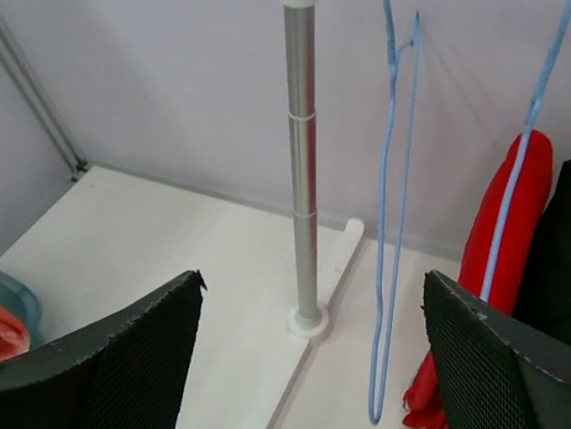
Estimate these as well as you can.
Along where the gripper points, the separation between its tips and the black garment near x=570, y=293 is 9.4 cm.
The lateral correction needed for the black garment near x=570, y=293 is to the right.
